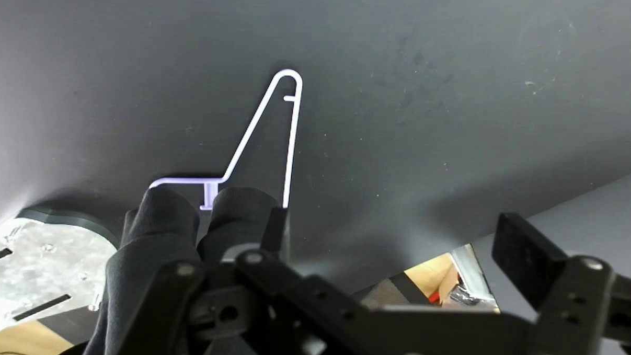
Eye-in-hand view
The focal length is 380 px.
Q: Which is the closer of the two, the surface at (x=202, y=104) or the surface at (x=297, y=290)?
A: The surface at (x=297, y=290).
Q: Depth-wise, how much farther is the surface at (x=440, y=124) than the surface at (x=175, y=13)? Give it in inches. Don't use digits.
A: Six inches.
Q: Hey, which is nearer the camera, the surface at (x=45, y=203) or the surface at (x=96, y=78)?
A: The surface at (x=96, y=78).
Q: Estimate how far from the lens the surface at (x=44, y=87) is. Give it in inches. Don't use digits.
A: Eighteen inches.
